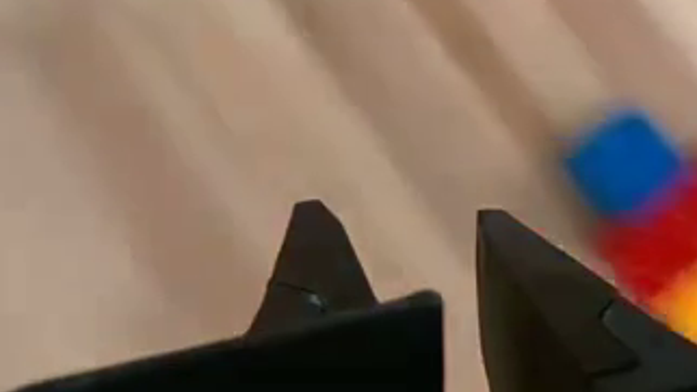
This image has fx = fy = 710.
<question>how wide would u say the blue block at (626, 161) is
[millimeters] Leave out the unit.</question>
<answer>36</answer>
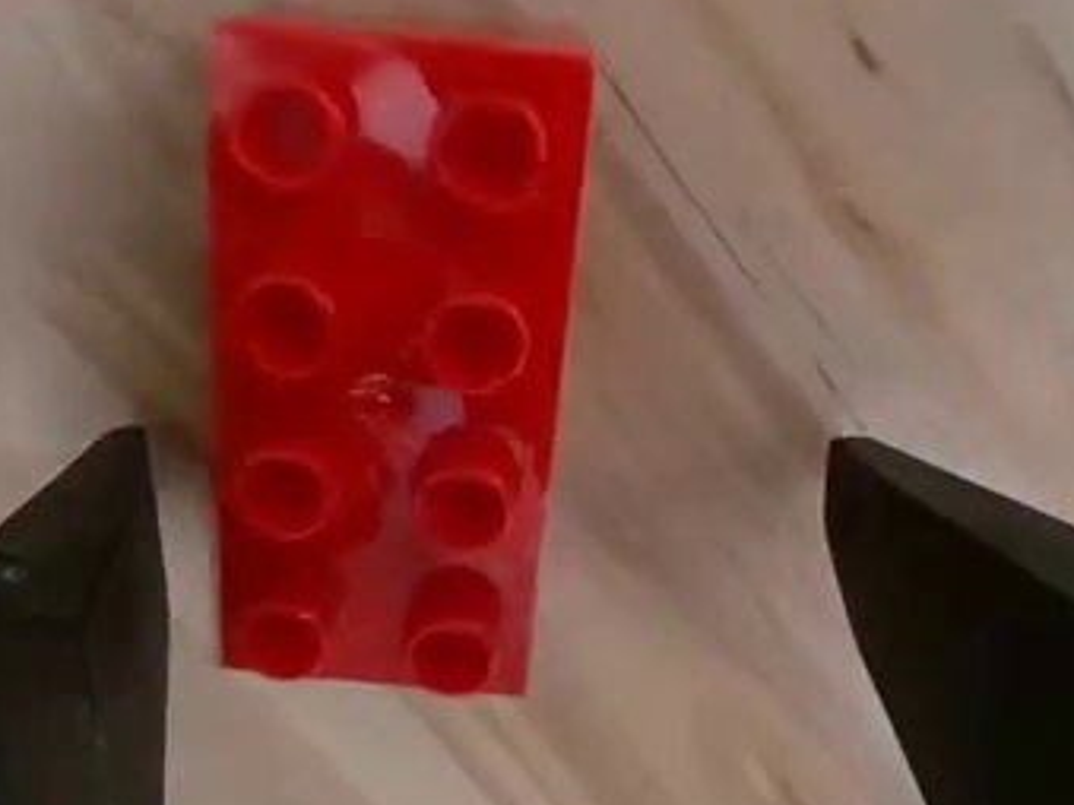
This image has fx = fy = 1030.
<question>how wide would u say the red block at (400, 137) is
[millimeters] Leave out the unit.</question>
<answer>32</answer>
